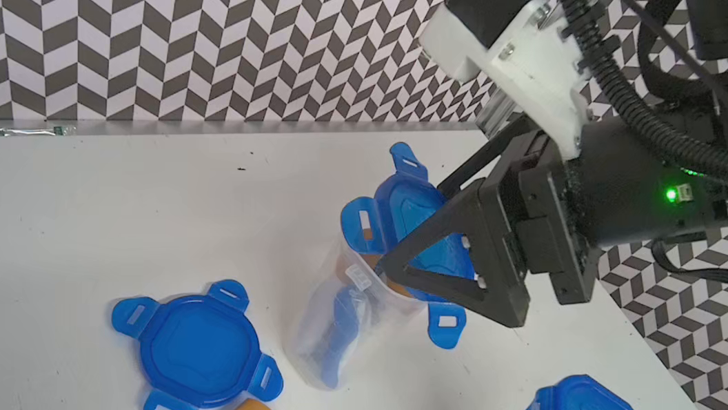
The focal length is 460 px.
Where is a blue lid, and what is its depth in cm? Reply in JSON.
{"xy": [203, 360], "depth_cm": 34.2}
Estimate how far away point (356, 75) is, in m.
0.593
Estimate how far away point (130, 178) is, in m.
0.416
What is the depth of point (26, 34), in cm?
37.2
